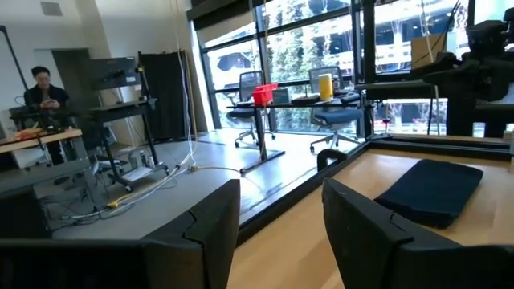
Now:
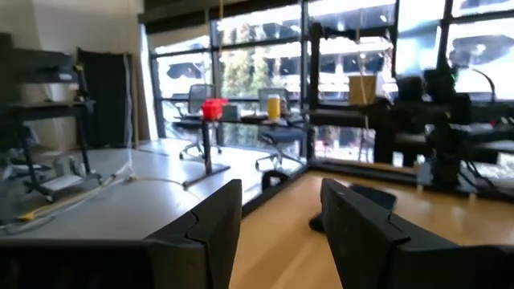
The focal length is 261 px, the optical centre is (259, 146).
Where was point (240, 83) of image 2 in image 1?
[289, 67]
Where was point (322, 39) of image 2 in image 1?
[377, 5]
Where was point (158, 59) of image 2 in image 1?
[209, 53]
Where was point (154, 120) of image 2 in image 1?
[210, 112]
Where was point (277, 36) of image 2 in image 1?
[325, 12]
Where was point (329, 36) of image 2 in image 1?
[385, 2]
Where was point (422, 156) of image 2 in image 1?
[512, 125]
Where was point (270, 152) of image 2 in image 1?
[325, 135]
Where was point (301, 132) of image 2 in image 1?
[358, 110]
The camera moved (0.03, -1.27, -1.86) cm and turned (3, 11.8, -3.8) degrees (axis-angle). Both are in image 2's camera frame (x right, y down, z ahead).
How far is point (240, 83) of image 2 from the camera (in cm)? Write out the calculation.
Same point in image 1: (289, 67)
Lens distortion: small
With the camera's turn undone = (289, 67) rotated by (-3, -11.8, 3.8) degrees = (240, 82)
Disparity in y = 82 − 83 = -1 px, too small to triangulate
Depth ≈ 350.8 cm
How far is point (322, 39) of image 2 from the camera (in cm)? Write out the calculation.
Same point in image 1: (377, 5)
Lens distortion: small
With the camera's turn undone = (377, 5) rotated by (-3, -11.8, 3.8) degrees = (323, 37)
Disparity in y = 37 − 39 = -2 px, too small to triangulate
Depth ≈ 120.6 cm
